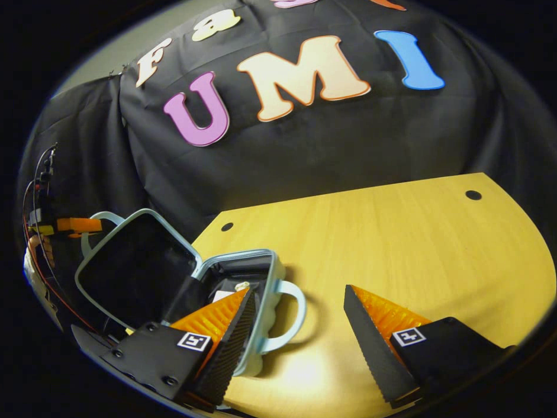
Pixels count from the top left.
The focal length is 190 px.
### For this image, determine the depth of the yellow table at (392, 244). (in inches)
The depth is 14.7 inches.

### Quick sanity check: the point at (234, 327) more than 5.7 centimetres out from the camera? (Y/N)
Y.

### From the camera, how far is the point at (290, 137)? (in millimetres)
The point at (290, 137) sits about 610 millimetres away.

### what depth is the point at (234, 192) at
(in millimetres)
Somewhere near 812 millimetres.

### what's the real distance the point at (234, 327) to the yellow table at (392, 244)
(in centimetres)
Close to 40.5 centimetres.

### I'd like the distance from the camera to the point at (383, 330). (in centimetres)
That's 7.1 centimetres.

